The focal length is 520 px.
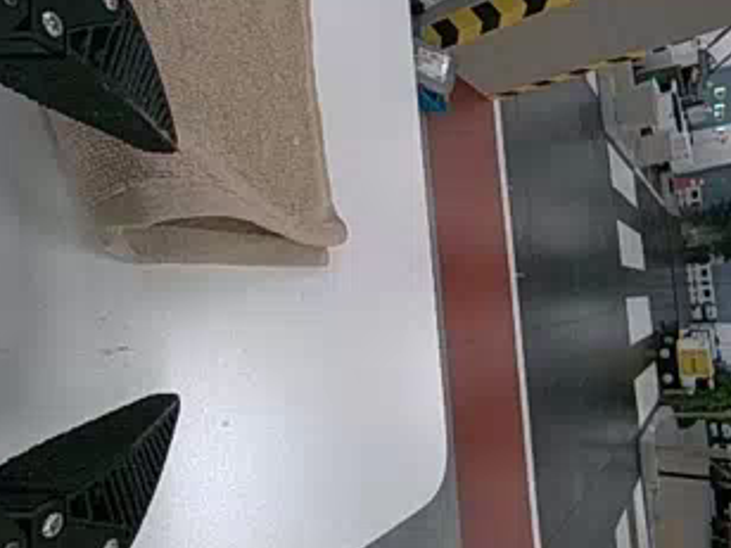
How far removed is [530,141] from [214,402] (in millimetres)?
3629

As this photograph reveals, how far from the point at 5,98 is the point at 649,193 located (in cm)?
1022.6

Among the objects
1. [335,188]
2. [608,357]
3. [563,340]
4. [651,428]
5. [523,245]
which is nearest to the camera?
[335,188]

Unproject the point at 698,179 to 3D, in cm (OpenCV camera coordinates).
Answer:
(784.8, -223.9, 1184.1)

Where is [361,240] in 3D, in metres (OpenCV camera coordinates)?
(-0.002, -0.023, 0.358)

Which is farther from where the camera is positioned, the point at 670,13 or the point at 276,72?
the point at 670,13

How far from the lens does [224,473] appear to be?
24.6cm

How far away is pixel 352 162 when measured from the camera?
1.181 feet

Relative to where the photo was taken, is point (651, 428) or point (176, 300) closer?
point (176, 300)

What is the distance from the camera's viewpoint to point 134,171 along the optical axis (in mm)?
208

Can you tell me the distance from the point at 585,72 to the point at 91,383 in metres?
2.862

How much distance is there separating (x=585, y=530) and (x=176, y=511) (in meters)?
4.099

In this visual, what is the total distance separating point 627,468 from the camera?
5045mm

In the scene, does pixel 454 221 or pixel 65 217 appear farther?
pixel 454 221

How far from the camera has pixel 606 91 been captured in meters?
5.970

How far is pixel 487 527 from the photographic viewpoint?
2316mm

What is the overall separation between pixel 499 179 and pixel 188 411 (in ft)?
9.466

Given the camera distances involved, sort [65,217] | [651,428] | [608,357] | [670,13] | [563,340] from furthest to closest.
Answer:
[651,428] → [608,357] → [563,340] → [670,13] → [65,217]

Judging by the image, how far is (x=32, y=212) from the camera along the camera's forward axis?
194 millimetres

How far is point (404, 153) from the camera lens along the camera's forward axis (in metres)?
0.419

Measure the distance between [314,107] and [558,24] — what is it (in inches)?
86.66

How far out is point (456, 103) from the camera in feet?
8.319

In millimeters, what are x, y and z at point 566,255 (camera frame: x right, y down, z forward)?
(1560, -149, 3967)
